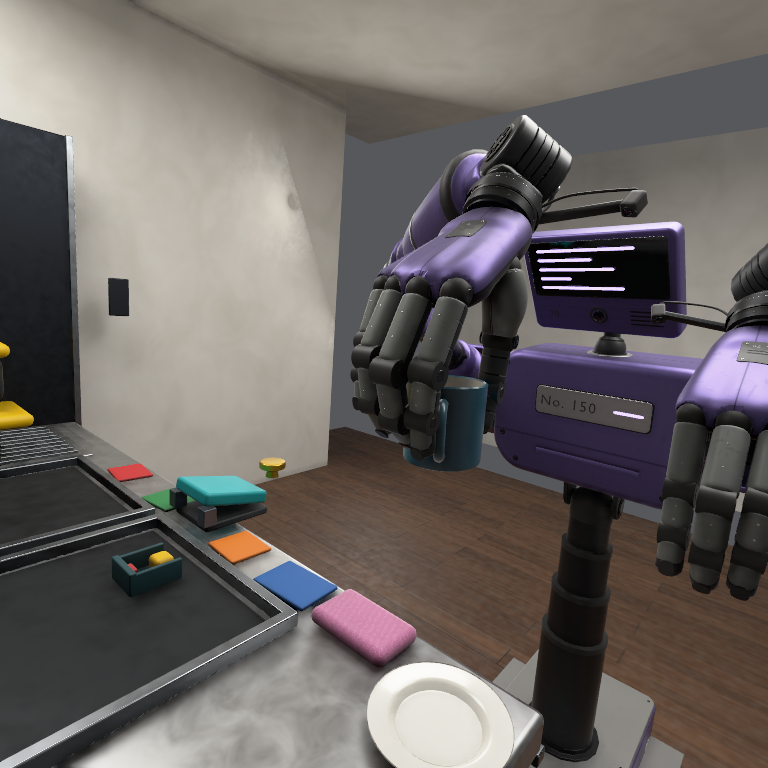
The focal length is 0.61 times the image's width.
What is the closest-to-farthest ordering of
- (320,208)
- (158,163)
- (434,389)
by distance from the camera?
(434,389), (158,163), (320,208)

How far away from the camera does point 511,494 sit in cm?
393.5

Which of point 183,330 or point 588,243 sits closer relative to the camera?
point 588,243

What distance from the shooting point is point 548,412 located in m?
1.19

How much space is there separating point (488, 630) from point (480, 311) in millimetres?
3730

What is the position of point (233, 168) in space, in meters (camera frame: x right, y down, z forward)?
(-1.013, -1.450, 3.209)

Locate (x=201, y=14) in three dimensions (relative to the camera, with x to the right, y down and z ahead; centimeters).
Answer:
(-102.8, -208.2, 268.7)

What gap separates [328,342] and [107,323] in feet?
5.72

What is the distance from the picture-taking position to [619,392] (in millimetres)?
1072

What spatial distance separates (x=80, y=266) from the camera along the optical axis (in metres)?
2.63

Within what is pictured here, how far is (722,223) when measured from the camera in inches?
151.41

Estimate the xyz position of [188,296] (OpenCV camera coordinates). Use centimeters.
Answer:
(-127.7, -57.2, 311.5)

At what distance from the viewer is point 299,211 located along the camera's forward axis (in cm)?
366.5

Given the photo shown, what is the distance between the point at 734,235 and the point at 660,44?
6.026 feet

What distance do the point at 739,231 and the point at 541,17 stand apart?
247.4 centimetres

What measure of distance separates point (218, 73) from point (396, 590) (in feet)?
10.81

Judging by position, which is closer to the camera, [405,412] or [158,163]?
[405,412]

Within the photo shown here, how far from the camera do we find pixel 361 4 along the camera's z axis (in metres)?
2.50

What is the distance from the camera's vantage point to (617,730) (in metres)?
1.39

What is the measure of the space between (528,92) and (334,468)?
129.13 inches

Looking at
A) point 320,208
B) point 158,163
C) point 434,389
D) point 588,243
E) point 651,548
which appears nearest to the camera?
point 434,389

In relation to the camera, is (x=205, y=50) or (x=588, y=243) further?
(x=205, y=50)

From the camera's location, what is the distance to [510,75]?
312.1 cm
